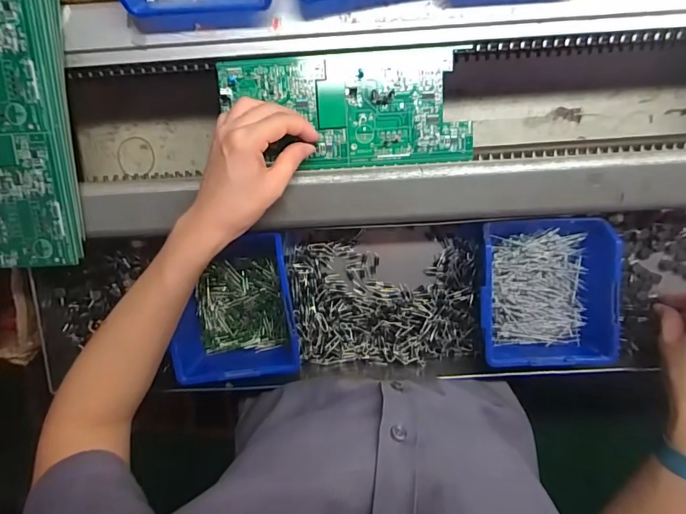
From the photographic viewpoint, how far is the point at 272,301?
0.428m

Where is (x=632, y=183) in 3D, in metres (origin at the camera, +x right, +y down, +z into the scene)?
(0.247, -0.062, 0.363)

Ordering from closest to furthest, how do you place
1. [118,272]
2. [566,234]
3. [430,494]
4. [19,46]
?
[430,494] → [19,46] → [566,234] → [118,272]

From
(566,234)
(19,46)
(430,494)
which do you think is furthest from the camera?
(566,234)

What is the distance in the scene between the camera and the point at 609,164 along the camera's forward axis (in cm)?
36.4

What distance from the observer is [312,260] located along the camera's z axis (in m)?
0.436

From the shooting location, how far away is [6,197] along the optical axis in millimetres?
355

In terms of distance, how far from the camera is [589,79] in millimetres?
453

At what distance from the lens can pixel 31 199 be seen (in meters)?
0.355

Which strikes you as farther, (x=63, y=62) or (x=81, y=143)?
(x=81, y=143)

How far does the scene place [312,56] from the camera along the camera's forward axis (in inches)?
14.42

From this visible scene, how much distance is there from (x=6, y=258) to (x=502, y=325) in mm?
452

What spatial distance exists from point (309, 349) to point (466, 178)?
231 millimetres

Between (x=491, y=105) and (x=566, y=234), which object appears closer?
(x=566, y=234)

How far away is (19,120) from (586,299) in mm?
522

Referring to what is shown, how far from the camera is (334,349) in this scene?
17.63 inches

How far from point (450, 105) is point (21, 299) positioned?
51.0 cm

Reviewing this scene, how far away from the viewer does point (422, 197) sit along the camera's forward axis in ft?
1.226

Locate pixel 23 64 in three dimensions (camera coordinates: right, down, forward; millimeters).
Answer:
(-250, -151, 333)

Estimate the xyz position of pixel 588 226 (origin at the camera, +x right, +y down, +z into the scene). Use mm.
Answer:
(229, -28, 397)

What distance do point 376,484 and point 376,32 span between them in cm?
33.8

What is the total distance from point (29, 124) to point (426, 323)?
39.3 centimetres
